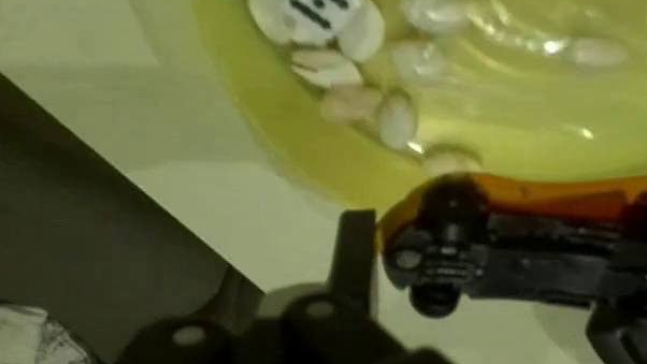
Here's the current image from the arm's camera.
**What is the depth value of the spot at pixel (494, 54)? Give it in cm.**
Roughly 20.3 cm.

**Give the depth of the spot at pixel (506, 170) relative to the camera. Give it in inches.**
Roughly 9.3 in.

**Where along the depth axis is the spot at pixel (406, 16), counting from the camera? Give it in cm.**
Roughly 19.5 cm.

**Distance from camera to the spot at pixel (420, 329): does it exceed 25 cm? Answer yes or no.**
Yes.

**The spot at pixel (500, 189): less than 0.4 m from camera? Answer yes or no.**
Yes.

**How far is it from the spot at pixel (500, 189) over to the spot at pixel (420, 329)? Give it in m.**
Roughly 0.164 m.

